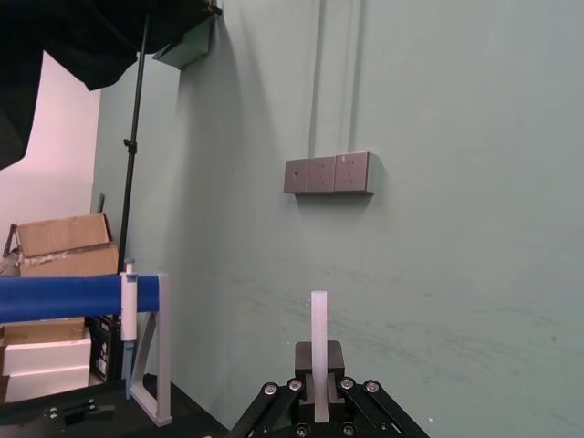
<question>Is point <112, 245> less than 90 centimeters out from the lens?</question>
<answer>No</answer>
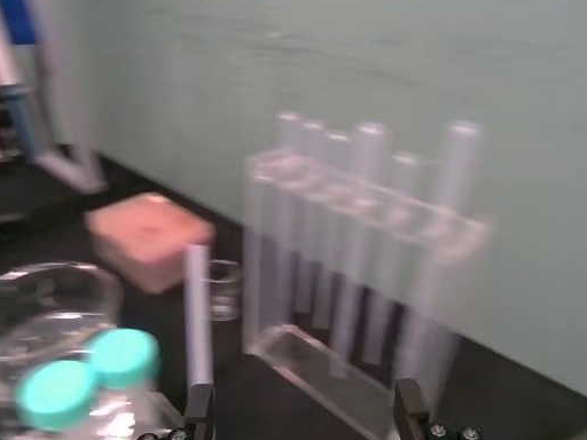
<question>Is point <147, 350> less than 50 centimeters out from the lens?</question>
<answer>Yes</answer>
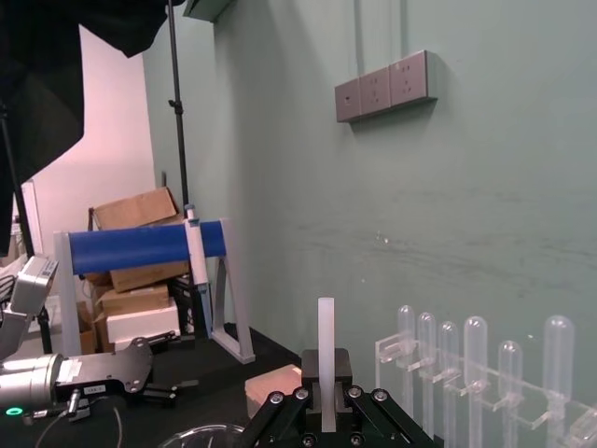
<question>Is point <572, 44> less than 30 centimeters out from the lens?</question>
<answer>No</answer>
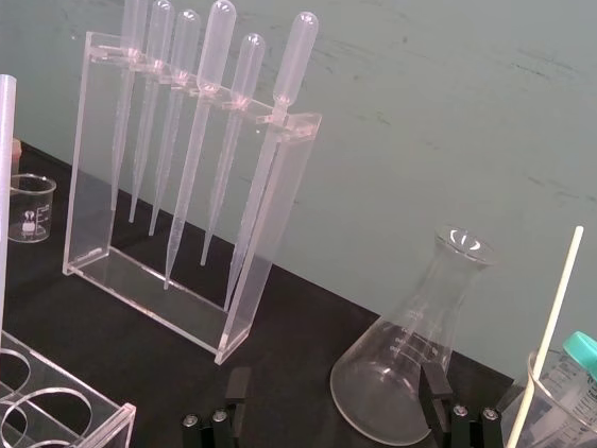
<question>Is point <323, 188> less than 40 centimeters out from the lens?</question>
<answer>No</answer>
